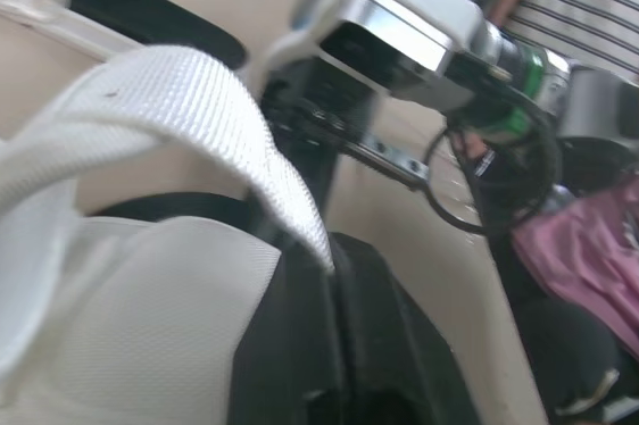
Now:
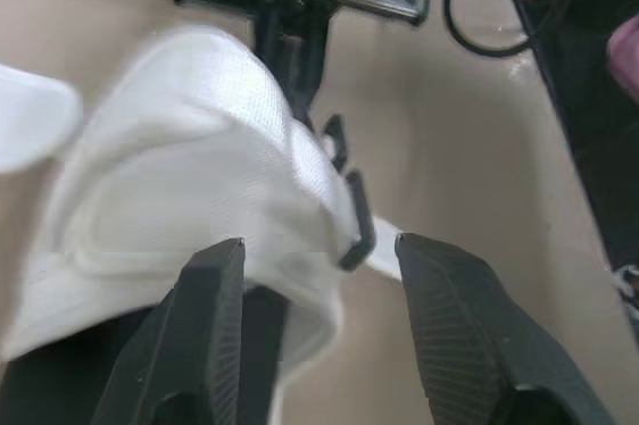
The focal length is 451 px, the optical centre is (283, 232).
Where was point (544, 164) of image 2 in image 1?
[496, 337]
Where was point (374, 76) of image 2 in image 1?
[350, 218]
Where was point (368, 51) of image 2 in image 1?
[346, 192]
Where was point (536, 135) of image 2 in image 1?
[488, 307]
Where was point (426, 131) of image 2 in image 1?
hidden
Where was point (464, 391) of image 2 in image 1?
on the gripper
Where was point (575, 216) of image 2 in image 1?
[526, 398]
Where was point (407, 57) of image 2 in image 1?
[379, 206]
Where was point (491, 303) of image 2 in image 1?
on the gripper
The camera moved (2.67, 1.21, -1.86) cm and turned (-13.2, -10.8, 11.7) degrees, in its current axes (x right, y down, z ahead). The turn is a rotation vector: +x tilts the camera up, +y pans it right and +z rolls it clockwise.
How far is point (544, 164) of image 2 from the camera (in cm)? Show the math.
Same point in image 1: (496, 337)
Lens distortion: small
Without the rotation = (496, 337) rotated by (13.2, 10.8, -11.7) degrees = (615, 179)
Shift in x = 615 - 544 = 71 px
Pixels from centre = 615 - 283 = 332 px
Depth = (focal length * move right - pixels from centre * move ahead) / shift = (451 * 2.67 - 332 * (-1.86)) / 71 = (1204.17 - (-617.52)) / 71 = 1821.69 / 71 = 25.7 cm
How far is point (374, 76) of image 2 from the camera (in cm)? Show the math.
Same point in image 1: (350, 218)
Lens distortion: small
Without the rotation = (350, 218) rotated by (13.2, 10.8, -11.7) degrees = (429, 85)
Shift in x = 429 - 374 = 55 px
Pixels from centre = 429 - 283 = 146 px
Depth = (focal length * move right - pixels from centre * move ahead) / shift = (451 * 2.67 - 146 * (-1.86)) / 55 = (1204.17 - (-271.56)) / 55 = 1475.73 / 55 = 26.8 cm
